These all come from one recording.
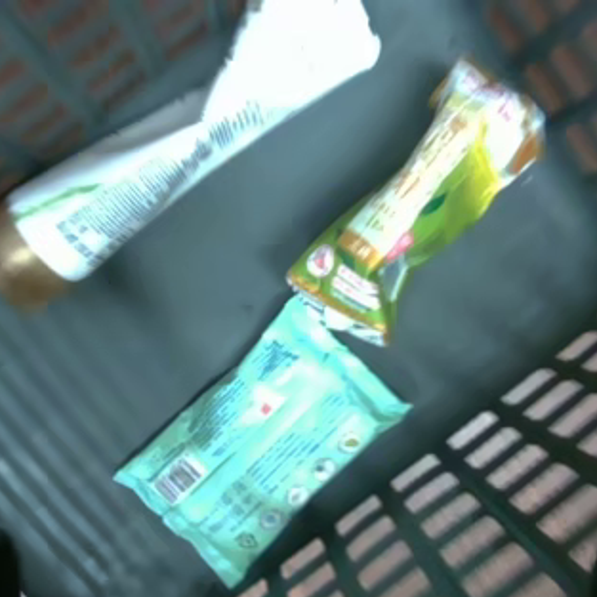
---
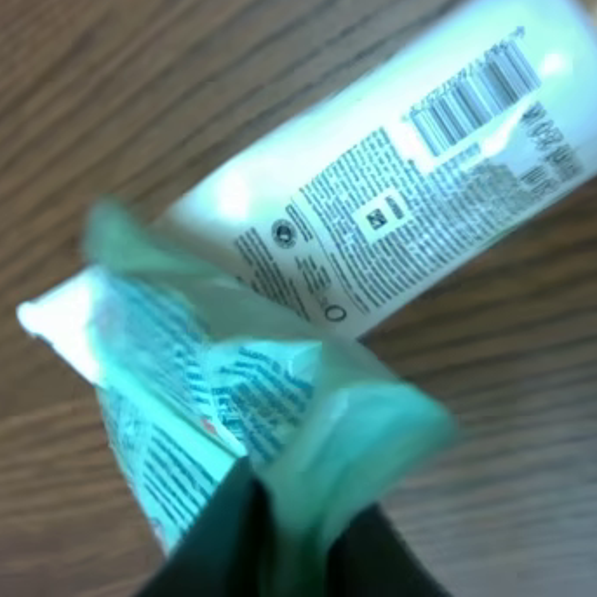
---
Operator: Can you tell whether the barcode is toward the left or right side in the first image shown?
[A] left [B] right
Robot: A
